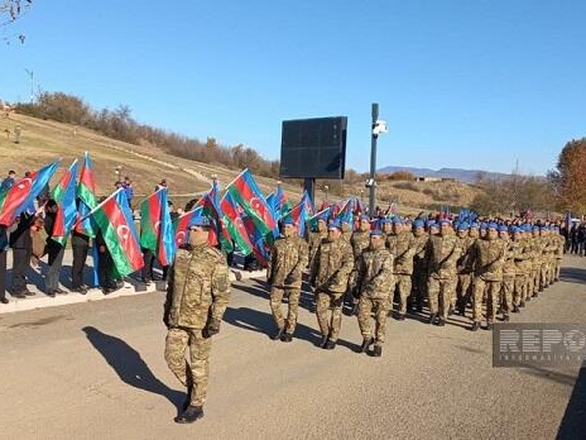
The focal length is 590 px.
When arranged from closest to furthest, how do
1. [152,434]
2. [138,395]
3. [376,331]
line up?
[152,434]
[138,395]
[376,331]

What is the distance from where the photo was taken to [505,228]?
11.6 metres

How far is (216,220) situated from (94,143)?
193 feet

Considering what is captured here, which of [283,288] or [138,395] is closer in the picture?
[138,395]

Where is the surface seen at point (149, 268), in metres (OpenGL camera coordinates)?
(-3.08, -1.04, -12.61)

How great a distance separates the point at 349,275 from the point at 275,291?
3.94ft

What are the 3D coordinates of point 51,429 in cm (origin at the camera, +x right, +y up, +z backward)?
(-209, -181, -503)

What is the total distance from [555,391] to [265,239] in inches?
324

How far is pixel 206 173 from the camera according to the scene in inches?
2546

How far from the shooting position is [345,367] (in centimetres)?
765

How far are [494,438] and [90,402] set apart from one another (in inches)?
152

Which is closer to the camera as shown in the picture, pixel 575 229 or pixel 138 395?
pixel 138 395

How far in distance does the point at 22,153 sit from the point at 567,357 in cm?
4305

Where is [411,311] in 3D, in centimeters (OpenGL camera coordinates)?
(236, -183, -1201)

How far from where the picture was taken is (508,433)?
581 centimetres

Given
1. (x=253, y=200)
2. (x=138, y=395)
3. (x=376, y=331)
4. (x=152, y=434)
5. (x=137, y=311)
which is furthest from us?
(x=253, y=200)

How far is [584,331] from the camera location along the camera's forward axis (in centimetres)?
1080

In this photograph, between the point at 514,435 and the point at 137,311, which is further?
the point at 137,311

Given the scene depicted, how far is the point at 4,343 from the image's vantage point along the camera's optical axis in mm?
7544

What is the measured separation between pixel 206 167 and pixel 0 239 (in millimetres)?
66418

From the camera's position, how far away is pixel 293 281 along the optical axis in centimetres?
888

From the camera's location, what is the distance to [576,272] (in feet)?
72.6

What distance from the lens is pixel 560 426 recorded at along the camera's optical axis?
20.0 feet
